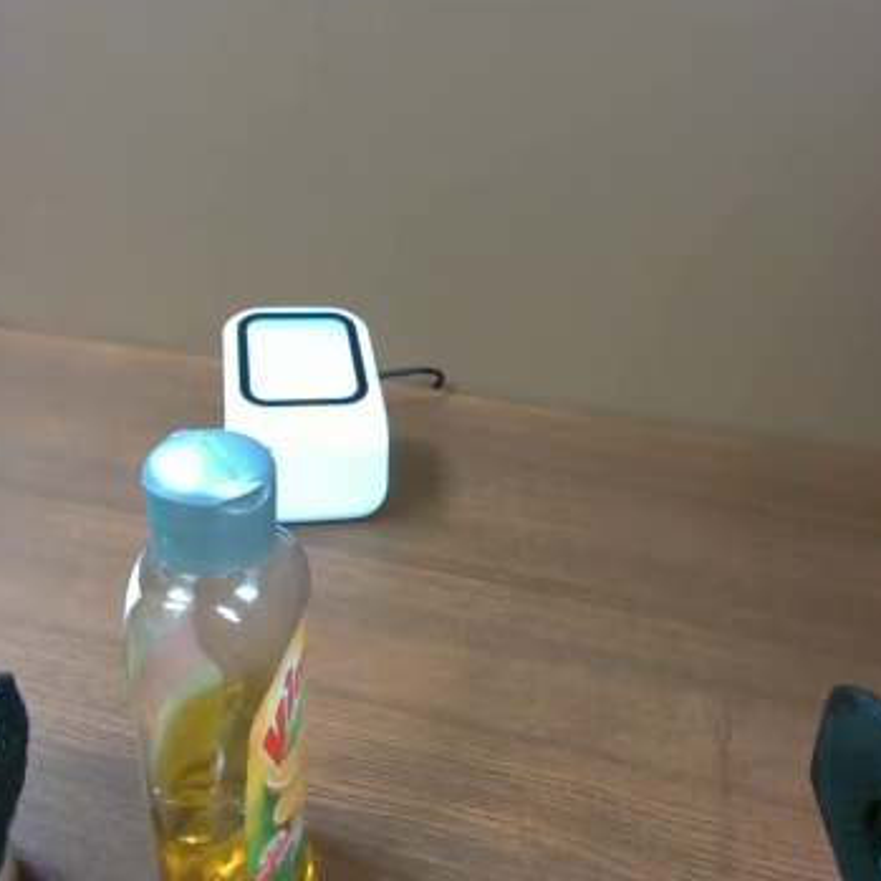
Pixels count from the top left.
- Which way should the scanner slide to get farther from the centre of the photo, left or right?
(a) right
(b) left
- (b) left
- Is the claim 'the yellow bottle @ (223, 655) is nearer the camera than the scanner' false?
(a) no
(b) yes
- (a) no
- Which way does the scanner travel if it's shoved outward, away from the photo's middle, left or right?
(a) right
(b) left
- (b) left
